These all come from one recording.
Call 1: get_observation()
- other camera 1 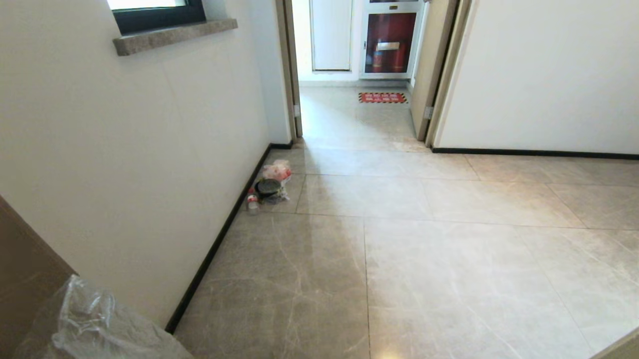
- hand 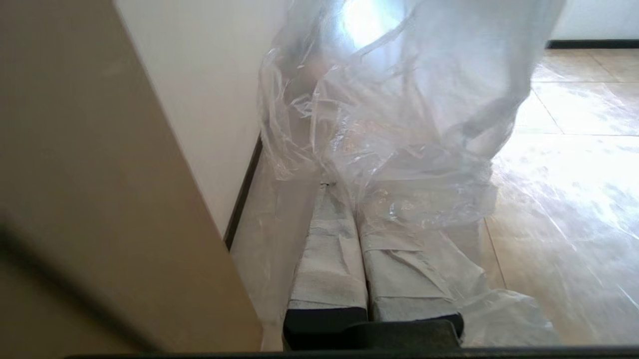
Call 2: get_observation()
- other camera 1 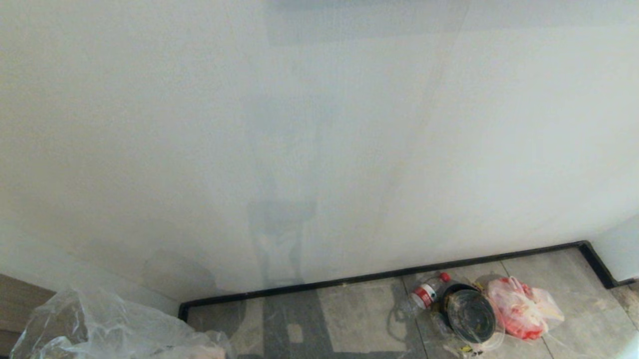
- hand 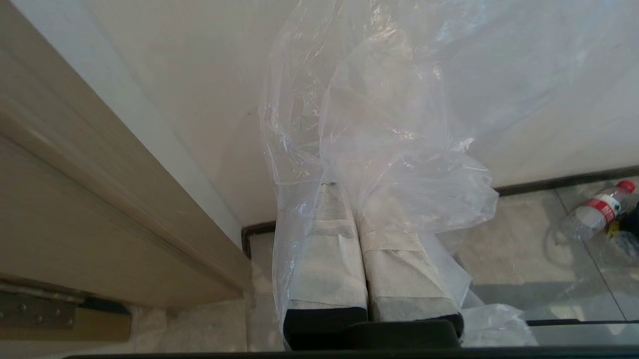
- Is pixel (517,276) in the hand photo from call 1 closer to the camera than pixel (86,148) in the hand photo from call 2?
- no
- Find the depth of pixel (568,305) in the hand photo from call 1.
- 79.7 cm
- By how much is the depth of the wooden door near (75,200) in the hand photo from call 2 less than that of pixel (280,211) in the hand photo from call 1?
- 77.6 cm
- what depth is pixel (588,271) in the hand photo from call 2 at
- 74.6 cm
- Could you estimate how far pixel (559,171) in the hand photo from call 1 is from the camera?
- 111.4 cm
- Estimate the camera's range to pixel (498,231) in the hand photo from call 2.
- 80.0 cm
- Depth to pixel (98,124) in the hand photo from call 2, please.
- 26.5 cm
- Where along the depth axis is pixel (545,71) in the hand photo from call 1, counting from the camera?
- 158.4 cm
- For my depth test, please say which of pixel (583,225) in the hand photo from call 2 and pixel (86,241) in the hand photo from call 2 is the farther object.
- pixel (583,225) in the hand photo from call 2
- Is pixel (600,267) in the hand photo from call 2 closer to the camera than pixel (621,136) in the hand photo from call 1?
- yes
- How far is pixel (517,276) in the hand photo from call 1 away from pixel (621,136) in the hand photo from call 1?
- 85.0 cm
